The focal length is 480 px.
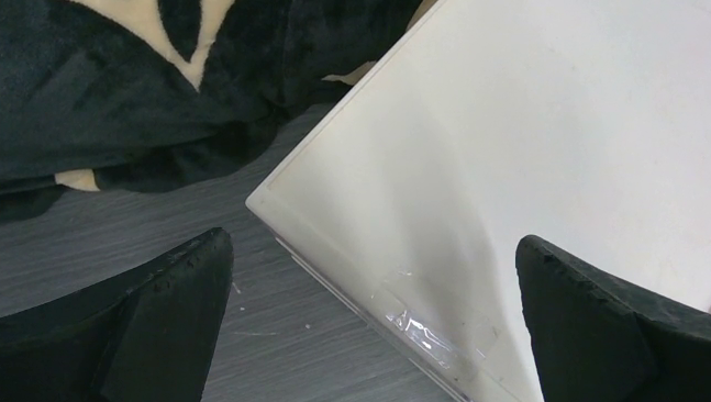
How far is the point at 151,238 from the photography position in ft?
1.343

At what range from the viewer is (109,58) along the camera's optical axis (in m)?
0.291

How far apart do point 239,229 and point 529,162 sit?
287 millimetres

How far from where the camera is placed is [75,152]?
1.147 feet

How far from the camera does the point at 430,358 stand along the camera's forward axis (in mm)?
165

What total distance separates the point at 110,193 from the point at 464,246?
349mm

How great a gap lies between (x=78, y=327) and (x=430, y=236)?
12.2 cm

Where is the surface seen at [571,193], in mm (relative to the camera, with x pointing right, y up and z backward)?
(84, 3, -181)

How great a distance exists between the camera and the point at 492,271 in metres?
0.173

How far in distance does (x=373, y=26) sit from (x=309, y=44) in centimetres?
4.6

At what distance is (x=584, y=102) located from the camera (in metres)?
0.190

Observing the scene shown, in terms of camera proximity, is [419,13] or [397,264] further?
[419,13]

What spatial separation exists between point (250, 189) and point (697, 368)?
15.23 inches

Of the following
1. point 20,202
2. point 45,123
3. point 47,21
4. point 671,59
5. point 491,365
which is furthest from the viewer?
point 20,202

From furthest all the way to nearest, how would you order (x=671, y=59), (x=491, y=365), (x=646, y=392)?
1. (x=671, y=59)
2. (x=491, y=365)
3. (x=646, y=392)

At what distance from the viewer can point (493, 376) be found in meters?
0.164

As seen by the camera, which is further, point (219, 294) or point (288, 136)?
point (288, 136)

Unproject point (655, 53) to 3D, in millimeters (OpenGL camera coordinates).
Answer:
(130, 64, -196)

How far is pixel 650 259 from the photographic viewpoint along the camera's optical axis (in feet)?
0.573

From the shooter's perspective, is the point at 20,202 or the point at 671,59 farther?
the point at 20,202

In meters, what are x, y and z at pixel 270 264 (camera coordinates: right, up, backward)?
(-0.071, -0.053, -0.406)

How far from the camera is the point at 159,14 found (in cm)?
28.0

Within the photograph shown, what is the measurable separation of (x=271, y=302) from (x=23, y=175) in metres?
0.205
